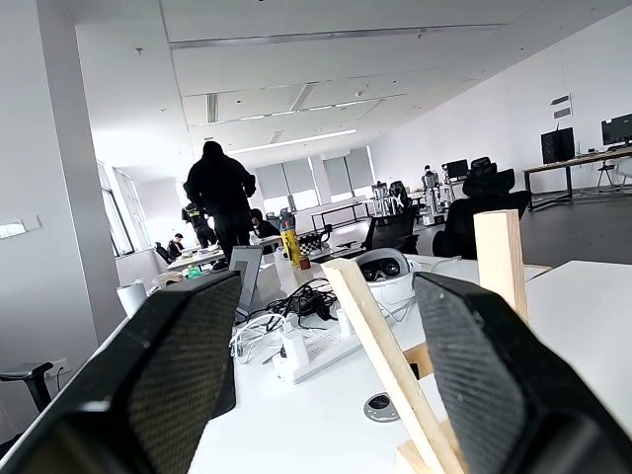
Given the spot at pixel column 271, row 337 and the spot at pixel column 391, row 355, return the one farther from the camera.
the spot at pixel column 271, row 337
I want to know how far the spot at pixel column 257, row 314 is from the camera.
around 0.947m
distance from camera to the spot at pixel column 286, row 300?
around 0.894m
